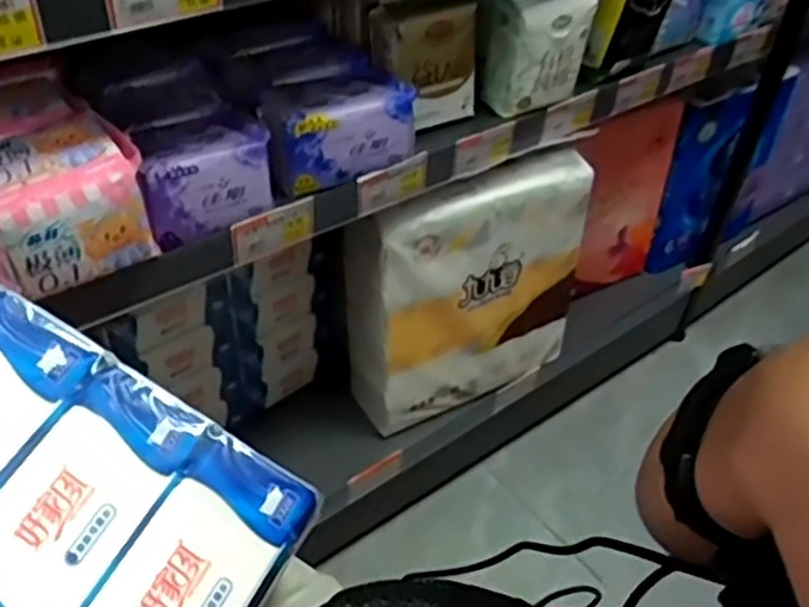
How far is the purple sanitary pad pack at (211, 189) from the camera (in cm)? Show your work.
Edge pixels: (142, 192), (268, 164)
Actual size ≈ 9.9 cm
Apparent size = √((268 − 142)² + (192 − 164)²) = 129 px
Focal length ≈ 790 px
Distance = focal length × actual size / apparent size = 790 × 9.9 / 129 = 60.6 cm
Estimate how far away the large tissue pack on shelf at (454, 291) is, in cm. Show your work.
Edge pixels: (575, 149), (380, 433)
Actual size ≈ 38.6 cm
Apparent size = √((575 − 380)² + (433 − 149)²) = 345 px
Distance = focal length × actual size / apparent size = 790 × 38.6 / 345 = 88.4 cm
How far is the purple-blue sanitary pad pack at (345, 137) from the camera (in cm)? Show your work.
Edge pixels: (260, 118), (414, 119)
Actual size ≈ 13.1 cm
Apparent size = √((414 − 260)² + (119 − 118)²) = 154 px
Distance = focal length × actual size / apparent size = 790 × 13.1 / 154 = 67.2 cm
